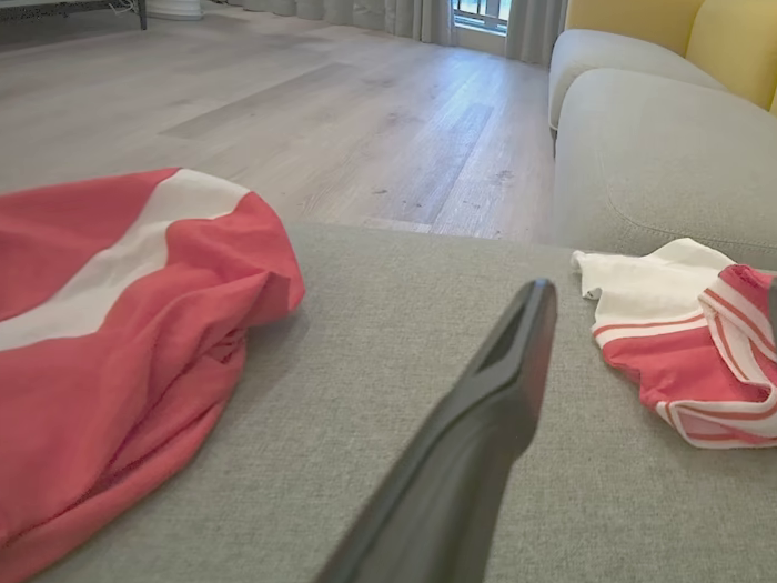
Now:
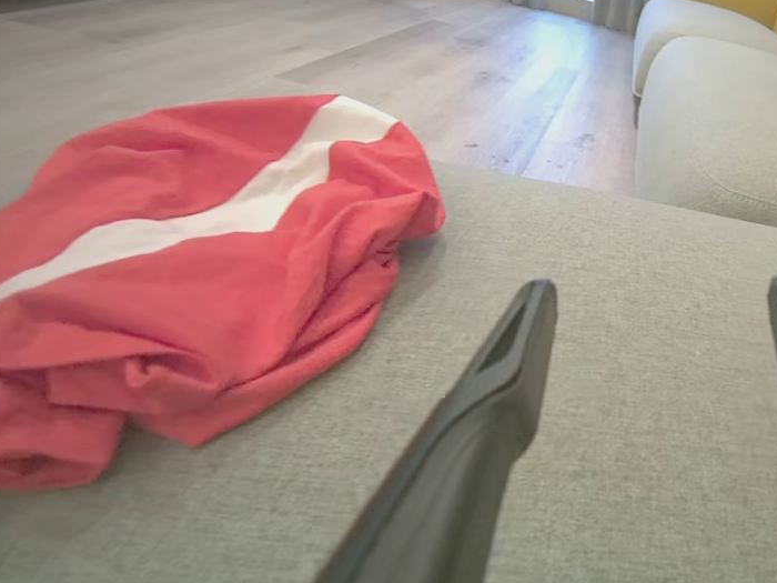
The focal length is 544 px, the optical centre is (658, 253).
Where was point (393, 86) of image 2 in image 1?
[292, 135]
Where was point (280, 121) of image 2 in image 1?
[112, 203]
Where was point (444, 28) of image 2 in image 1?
[349, 70]
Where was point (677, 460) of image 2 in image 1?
[559, 545]
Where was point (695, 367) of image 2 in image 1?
[583, 432]
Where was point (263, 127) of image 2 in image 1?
[92, 211]
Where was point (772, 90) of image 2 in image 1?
[681, 118]
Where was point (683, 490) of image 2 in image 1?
[563, 580]
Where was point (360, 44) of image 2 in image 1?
[255, 93]
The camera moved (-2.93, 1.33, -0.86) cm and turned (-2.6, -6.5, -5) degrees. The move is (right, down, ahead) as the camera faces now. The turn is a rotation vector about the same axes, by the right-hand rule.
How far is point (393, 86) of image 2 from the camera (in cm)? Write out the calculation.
In image 1: (292, 135)
Lens distortion: small
With the camera's turn undone = (292, 135) rotated by (2.6, 6.5, 5) degrees = (384, 90)
Disparity in x = 384 - 393 = -9 px, too small to triangulate
Estimated depth ≈ 159.4 cm
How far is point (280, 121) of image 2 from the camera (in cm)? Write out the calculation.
In image 1: (112, 203)
Lens distortion: too large to triangulate
Estimated depth ≈ 29.6 cm
